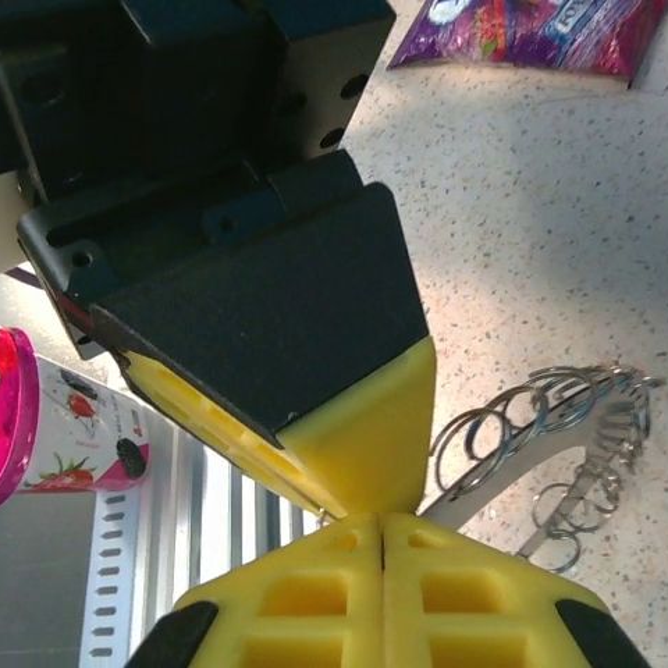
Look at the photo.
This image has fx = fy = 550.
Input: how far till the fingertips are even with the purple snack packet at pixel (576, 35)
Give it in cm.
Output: Along the gripper's pointing direction, the purple snack packet at pixel (576, 35) lies ahead of the fingertips by 27.6 centimetres.
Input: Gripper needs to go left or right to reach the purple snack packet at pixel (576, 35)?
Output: Measured against the claw, the purple snack packet at pixel (576, 35) lies right.
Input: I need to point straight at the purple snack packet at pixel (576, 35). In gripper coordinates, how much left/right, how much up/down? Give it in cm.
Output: The sideways and vertical offset from the gripper's axis to the purple snack packet at pixel (576, 35) is 10.8 centimetres right and 9.1 centimetres up.
